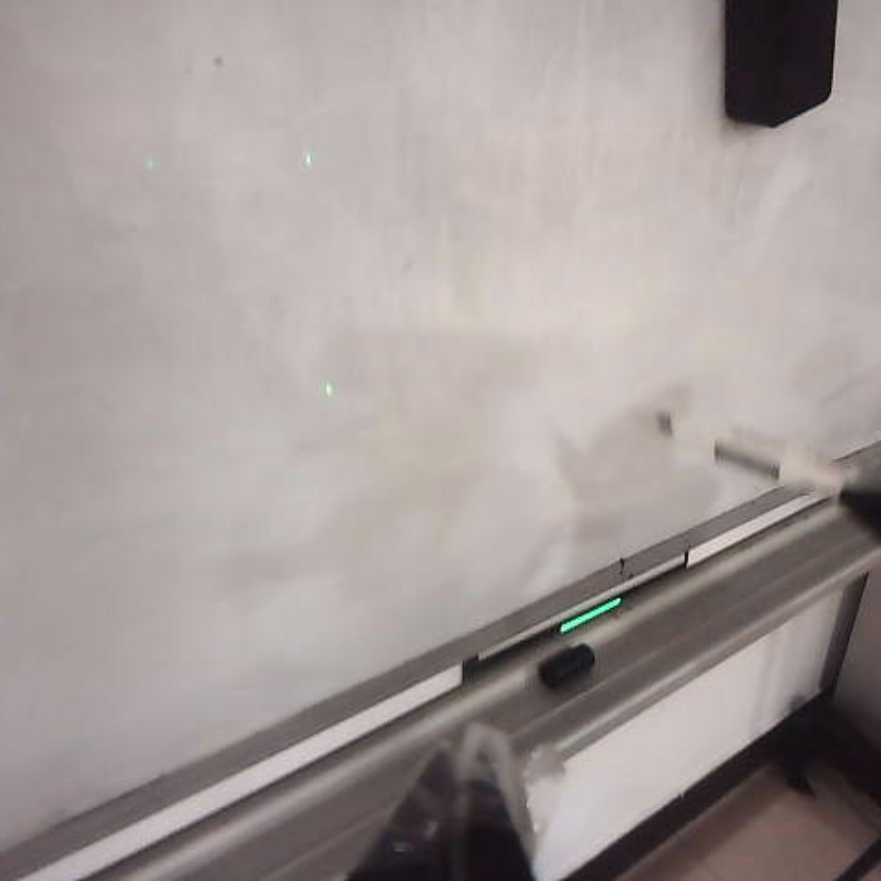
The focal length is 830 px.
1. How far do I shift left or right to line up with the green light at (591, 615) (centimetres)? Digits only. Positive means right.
+4.2
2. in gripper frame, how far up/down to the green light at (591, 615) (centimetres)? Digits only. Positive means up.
-27.0
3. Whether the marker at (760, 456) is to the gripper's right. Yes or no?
Yes
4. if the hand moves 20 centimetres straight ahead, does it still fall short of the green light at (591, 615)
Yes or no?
Yes
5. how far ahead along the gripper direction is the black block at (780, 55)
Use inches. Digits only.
14.0
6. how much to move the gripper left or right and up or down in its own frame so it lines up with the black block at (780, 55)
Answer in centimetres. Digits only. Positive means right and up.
+11.8, +4.9
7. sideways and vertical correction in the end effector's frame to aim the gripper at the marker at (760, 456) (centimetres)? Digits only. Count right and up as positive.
+10.2, -9.5
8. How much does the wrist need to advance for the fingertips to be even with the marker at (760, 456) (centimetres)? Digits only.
24.0
